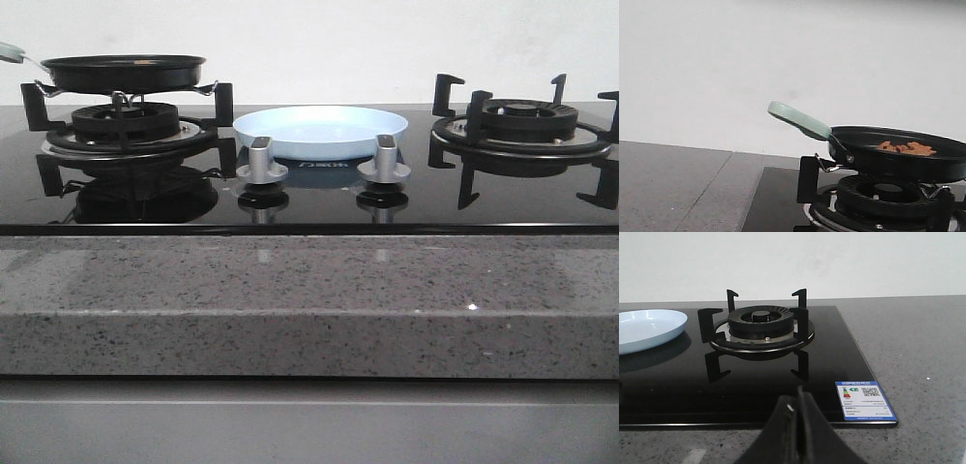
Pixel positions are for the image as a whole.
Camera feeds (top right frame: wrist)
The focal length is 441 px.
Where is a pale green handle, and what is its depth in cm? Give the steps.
Pixel: (799, 119)
Opposite edges: (769, 106), (829, 136)
Size in the image = √((829 - 769)² + (136 - 106)²) = 67 px
True size ≈ 6.2 cm
Distance = focal length · true size / size in the image = 441 · 6.2 / 67 = 40.8 cm
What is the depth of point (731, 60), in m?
0.699
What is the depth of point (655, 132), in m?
0.732
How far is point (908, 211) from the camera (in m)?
0.428
